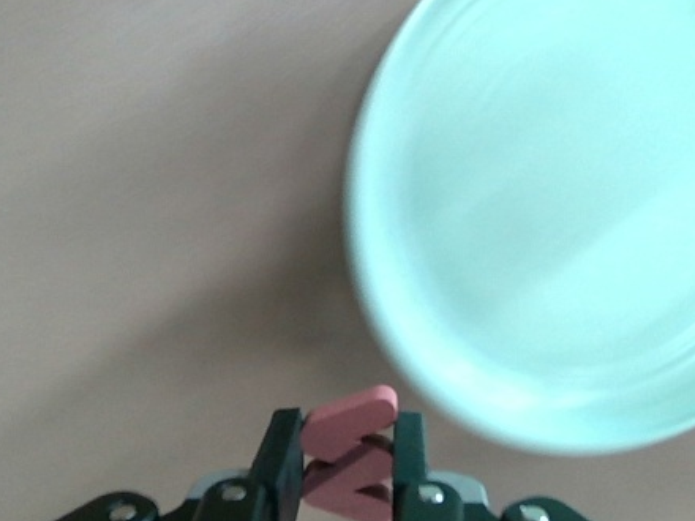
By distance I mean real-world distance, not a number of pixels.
- Find the distance between pixel 348,289 and pixel 424,5. No need to be exact.
- 10 cm
- So how far is pixel 596,18 from pixel 493,507? No need to be exact.
- 20 cm
- Report the depth value at pixel 348,289. No need to be exact.
- 23 cm
- Distance between pixel 114,428 and pixel 307,217 please
No need to be exact.
- 11 cm
- Measured from the camera, is pixel 596,18 farther than pixel 114,428?
- no
- Pixel 307,217 is less than 40 cm from camera, true?
- yes
